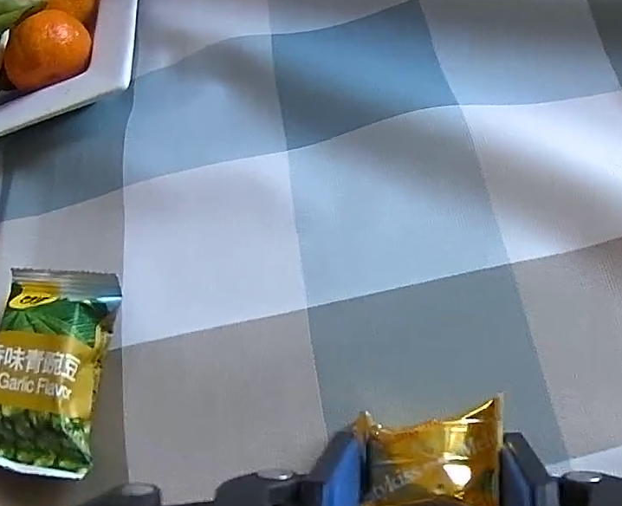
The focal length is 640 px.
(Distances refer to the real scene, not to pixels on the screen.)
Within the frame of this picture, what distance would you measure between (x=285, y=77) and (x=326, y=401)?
12.8 centimetres

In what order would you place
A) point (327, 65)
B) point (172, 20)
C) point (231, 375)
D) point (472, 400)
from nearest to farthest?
point (472, 400) → point (231, 375) → point (327, 65) → point (172, 20)

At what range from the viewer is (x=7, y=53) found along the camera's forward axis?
0.247 m

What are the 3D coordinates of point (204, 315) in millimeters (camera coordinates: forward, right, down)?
(203, -34, 19)

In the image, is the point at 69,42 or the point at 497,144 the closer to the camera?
the point at 497,144

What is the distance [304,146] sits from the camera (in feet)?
0.745

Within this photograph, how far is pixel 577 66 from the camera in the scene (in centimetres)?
21.9

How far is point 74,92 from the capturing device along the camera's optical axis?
24.4 cm

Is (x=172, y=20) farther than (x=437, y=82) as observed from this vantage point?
Yes

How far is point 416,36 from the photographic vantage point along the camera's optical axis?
240 mm

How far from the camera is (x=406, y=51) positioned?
0.238 metres

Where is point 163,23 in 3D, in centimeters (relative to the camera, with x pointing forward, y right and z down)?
(27.8, -7.0, -10.4)

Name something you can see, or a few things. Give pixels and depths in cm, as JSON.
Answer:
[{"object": "gold candy", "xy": [433, 458], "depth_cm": 12.7}, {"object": "green pea packet", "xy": [42, 376], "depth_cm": 18.4}, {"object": "checked cloth", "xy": [587, 155], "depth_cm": 20.0}, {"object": "fruit plate", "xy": [115, 8], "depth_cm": 26.6}]

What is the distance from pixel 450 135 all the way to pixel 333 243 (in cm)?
5.5

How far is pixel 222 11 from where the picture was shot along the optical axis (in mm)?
273

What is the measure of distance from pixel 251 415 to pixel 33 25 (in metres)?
0.183

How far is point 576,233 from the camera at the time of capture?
188 millimetres

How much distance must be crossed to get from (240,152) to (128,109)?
0.196ft
